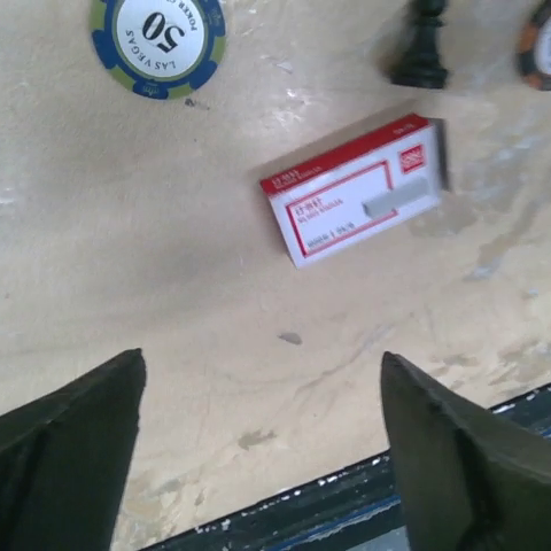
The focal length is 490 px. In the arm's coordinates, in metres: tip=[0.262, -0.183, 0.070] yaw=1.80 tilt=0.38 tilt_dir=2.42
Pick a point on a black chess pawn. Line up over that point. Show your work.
Black chess pawn: at (418, 71)
Spot straight below the gripper: (215, 245)
Error right in the image ≈ 0.070 m
Error up in the image ≈ 0.067 m
Image right, in the arm's axes = (cos(yaw), sin(yaw)) = (cos(1.80), sin(1.80)) = (-0.227, 0.974)
Image up, in the arm's axes = (-sin(yaw), cos(yaw)) = (-0.974, -0.227)
Move = error right × image right + error up × image up = 0.070 × (-0.227, 0.974) + 0.067 × (-0.974, -0.227) = (-0.081, 0.053) m
Target = tip + move = (0.262, -0.183) + (-0.081, 0.053) = (0.181, -0.130) m
Distance to move = √((-0.081)² + 0.053²) = 0.097 m
Lined up before moving (within 0.02 m)? 0.097 ≥ 0.02, so no
